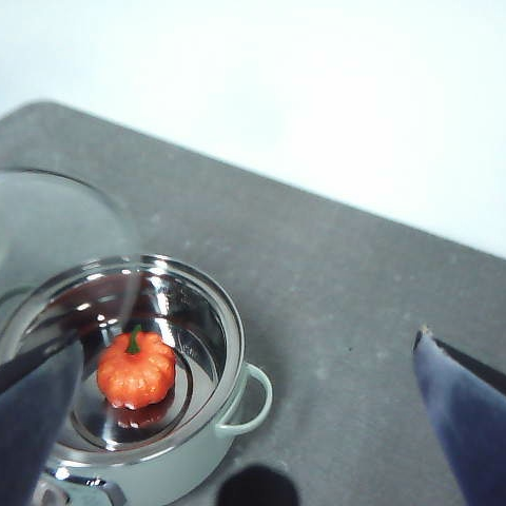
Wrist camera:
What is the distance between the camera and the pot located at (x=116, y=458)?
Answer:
In this image, the depth of the pot is roughly 38.6 cm.
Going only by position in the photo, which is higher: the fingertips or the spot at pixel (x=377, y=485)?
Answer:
In the photo, the fingertips appear higher than the spot at pixel (x=377, y=485).
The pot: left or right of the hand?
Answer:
Relative to the gripper, the pot is on the left.
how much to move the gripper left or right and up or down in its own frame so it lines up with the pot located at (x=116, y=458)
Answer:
The alignment correction needed for the pot located at (x=116, y=458) in the end effector's frame is 10.7 cm left and 22.3 cm down.
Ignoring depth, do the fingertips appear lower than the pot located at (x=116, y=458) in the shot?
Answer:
No.
